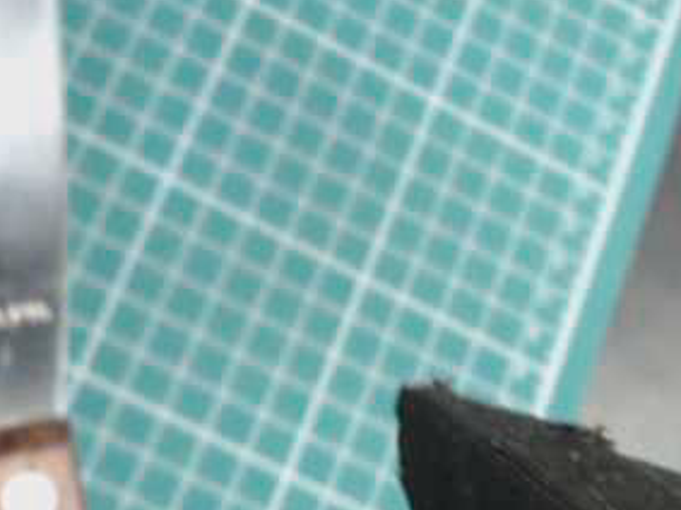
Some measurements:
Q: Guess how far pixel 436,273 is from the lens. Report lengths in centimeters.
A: 35.8
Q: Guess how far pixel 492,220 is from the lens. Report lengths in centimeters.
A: 36.8
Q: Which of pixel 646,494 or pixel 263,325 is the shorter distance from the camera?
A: pixel 646,494
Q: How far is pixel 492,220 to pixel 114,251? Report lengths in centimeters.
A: 9.3
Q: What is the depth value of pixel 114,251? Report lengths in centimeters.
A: 32.8
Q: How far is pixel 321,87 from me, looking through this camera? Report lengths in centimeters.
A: 36.0
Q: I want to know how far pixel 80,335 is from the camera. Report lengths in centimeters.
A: 32.0
